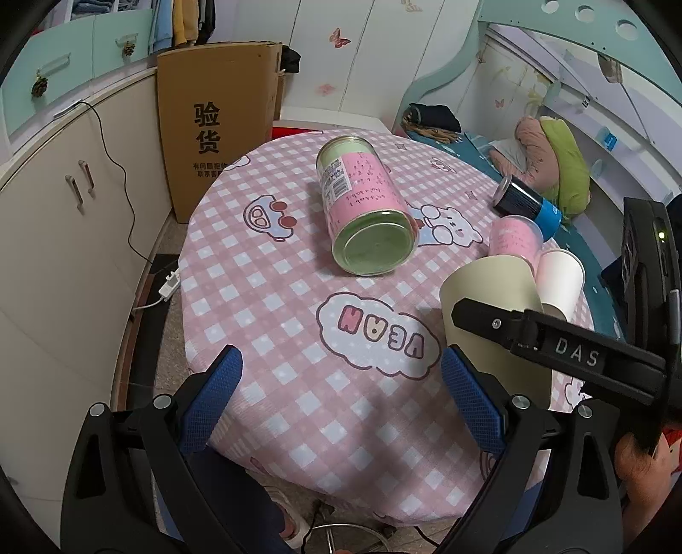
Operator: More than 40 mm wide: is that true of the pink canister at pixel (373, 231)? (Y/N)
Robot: Y.
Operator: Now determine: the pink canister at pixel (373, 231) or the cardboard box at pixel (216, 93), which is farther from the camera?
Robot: The cardboard box.
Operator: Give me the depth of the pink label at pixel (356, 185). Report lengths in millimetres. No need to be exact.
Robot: Roughly 188 mm.
